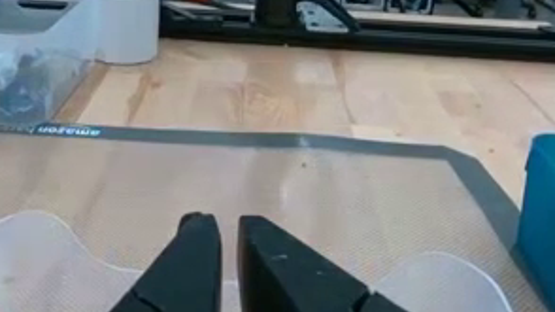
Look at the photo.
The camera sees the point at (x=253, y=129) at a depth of 0.540 m.
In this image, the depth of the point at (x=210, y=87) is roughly 0.611 m.
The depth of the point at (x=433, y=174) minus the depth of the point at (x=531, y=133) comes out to -0.090 m.
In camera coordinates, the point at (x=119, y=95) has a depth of 0.573 m.
